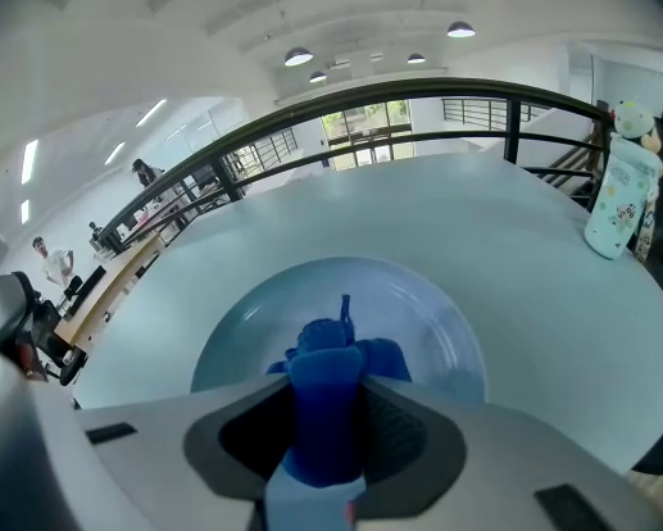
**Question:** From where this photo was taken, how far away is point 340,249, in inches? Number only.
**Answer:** 11.9

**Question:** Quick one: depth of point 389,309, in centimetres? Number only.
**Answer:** 18.1

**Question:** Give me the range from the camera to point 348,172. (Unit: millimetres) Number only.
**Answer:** 612

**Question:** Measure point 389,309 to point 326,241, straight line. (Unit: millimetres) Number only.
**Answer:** 180

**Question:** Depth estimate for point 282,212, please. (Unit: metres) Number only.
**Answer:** 0.489

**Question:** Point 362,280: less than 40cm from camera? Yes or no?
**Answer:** yes

